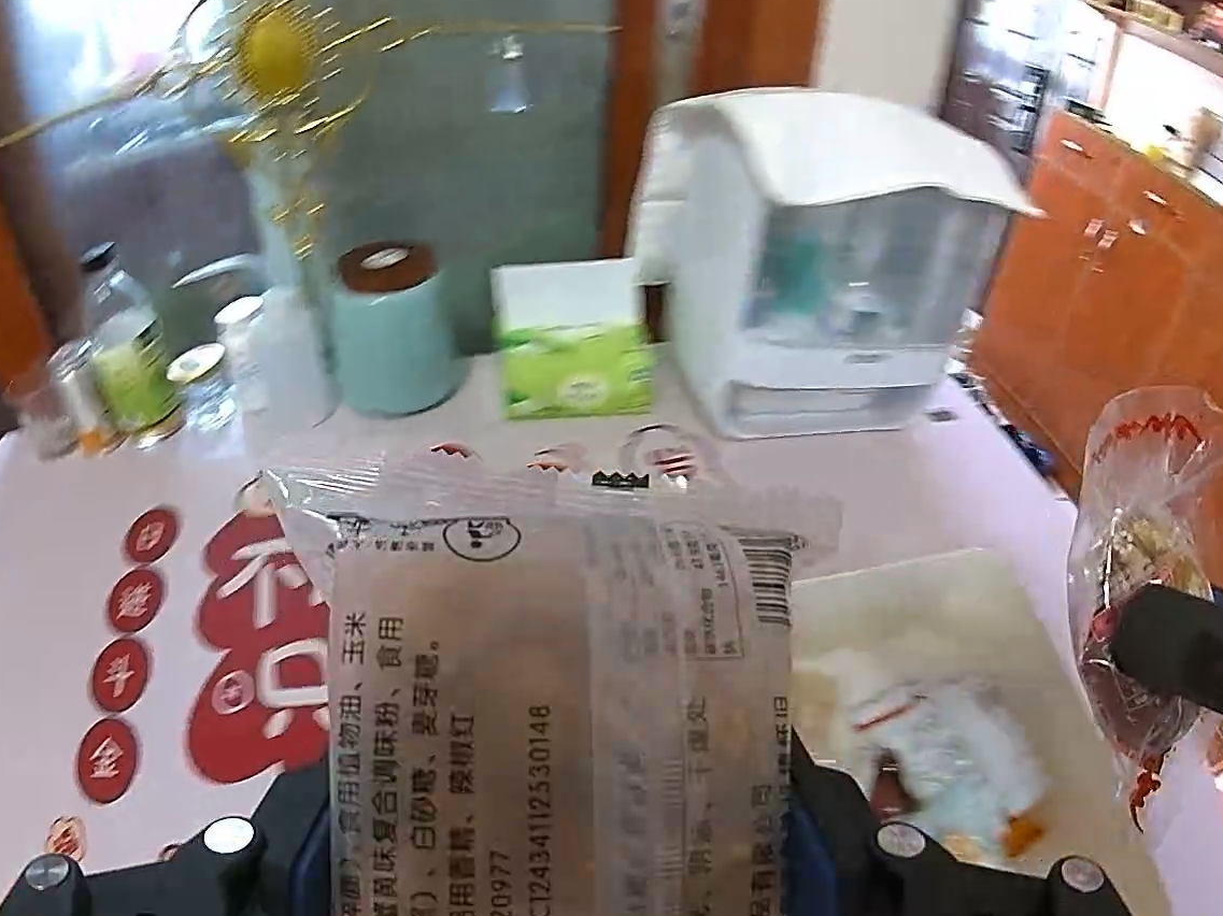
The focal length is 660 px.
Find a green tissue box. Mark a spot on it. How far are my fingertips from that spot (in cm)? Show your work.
Where the fingertips would meet: pixel (554, 713), depth ≈ 13.1 cm
Green tissue box: pixel (569, 328), depth ≈ 55.3 cm
Forward = object depth − fingertip depth = 55.3 − 13.1 = 42.2 cm
Right of the fingertips ≈ 1.2 cm
Down from the fingertips ≈ -21.8 cm
Total distance = √(forward² + right² + down²) = √(42.2² + 1.2² + (-21.8)²) = 47.5 cm
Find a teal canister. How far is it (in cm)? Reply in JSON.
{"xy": [396, 353], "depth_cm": 52.7}
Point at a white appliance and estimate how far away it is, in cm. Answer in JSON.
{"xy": [820, 235], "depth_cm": 43.1}
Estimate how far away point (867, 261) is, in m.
0.46
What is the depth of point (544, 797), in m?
0.08
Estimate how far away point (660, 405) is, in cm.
59.1
